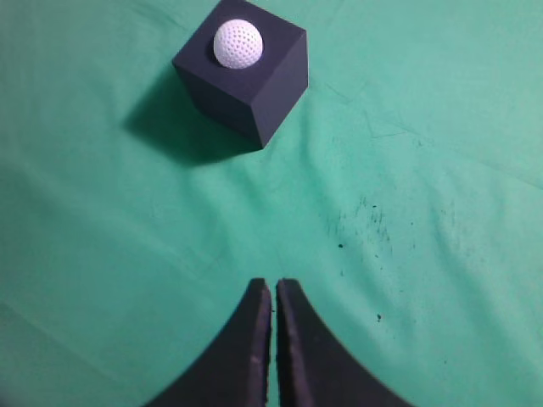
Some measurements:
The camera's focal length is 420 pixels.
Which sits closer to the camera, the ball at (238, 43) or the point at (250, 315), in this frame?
the point at (250, 315)

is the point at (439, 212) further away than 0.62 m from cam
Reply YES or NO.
NO

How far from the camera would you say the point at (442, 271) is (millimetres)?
~352 mm

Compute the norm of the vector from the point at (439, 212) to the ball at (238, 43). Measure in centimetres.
~22.4 cm

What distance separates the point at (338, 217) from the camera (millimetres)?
~377 mm

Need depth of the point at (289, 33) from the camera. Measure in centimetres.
~34.6 cm

